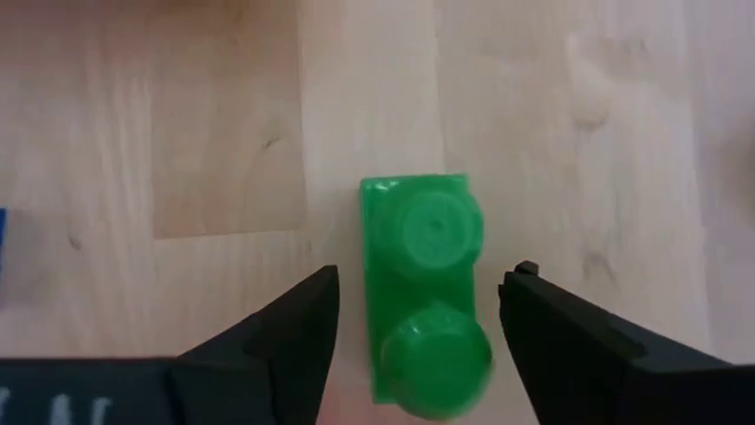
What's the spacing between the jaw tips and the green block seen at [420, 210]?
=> 3.0 cm
